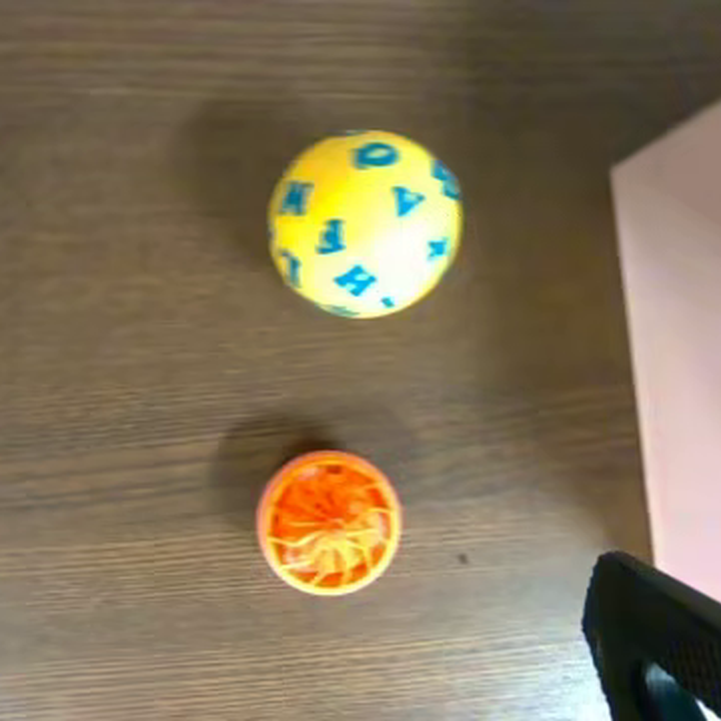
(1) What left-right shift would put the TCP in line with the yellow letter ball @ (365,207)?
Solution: 26mm to the right
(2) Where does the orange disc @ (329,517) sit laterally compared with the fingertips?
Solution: 17mm to the right
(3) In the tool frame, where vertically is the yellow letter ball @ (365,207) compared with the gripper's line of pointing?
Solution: 26mm up
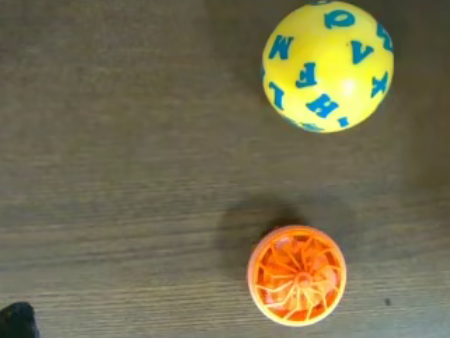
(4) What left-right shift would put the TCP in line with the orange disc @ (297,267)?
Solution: 19mm to the right
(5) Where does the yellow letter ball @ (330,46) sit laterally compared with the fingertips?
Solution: 32mm to the right
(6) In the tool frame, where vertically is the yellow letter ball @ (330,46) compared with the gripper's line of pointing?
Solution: 30mm up
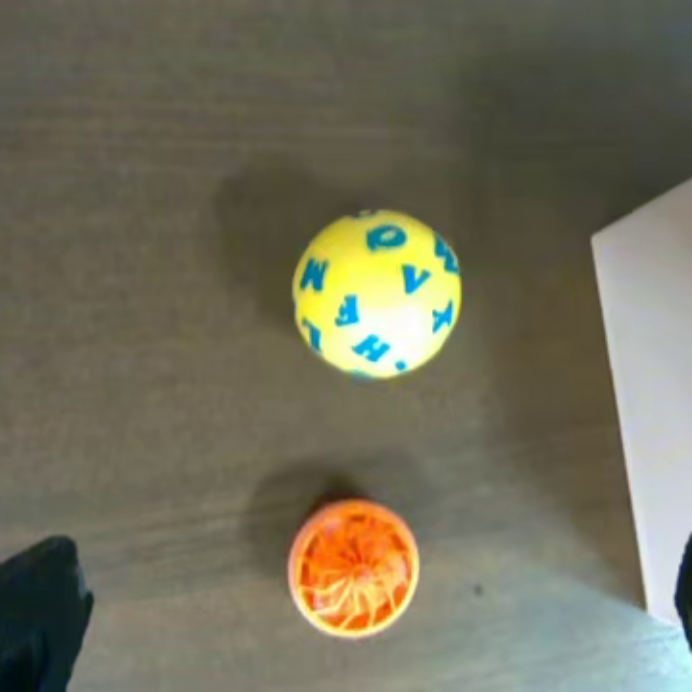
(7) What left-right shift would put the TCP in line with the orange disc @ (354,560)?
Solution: 12mm to the left
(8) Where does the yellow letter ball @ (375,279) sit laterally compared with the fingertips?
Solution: 4mm to the left
